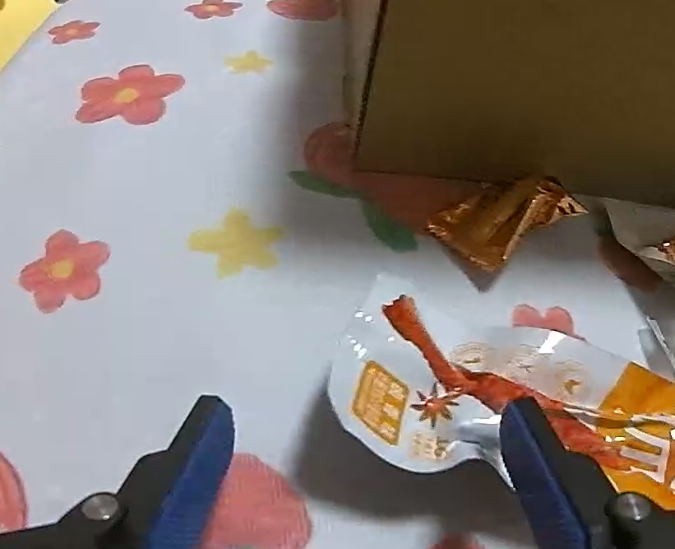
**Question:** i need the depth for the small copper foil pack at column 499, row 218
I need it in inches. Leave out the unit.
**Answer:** 7.2

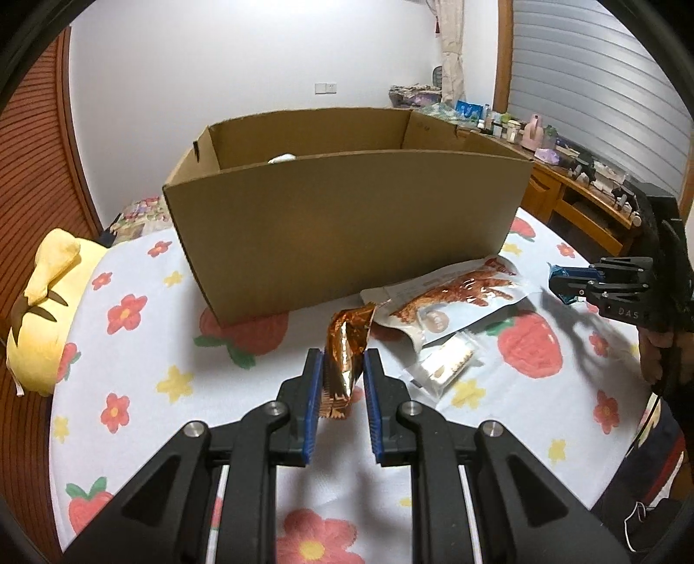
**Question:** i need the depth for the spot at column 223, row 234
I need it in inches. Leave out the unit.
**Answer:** 5.6

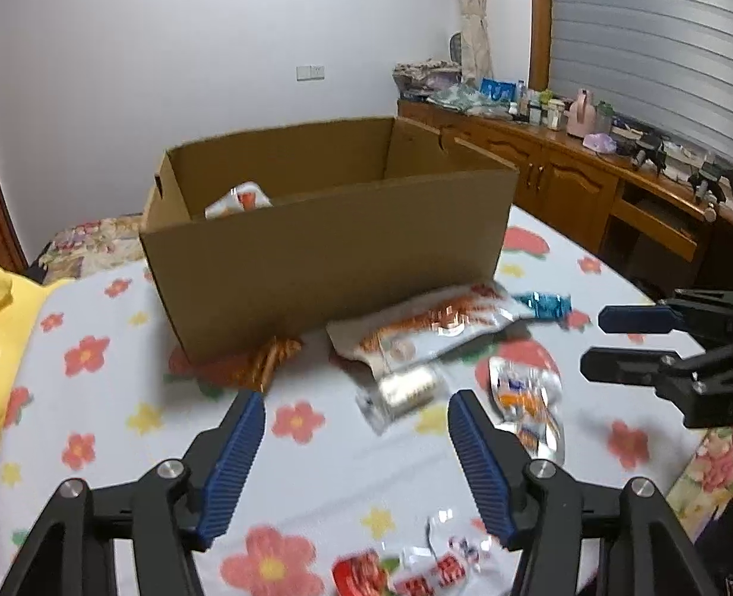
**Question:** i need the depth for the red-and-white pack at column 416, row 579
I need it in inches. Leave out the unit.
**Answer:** 5.6

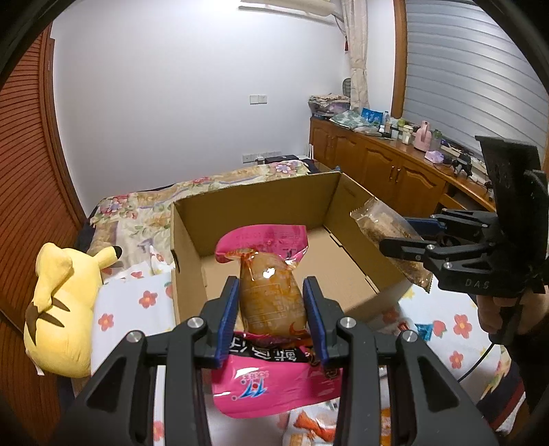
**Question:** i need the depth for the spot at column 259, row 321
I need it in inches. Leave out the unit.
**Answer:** 3.8

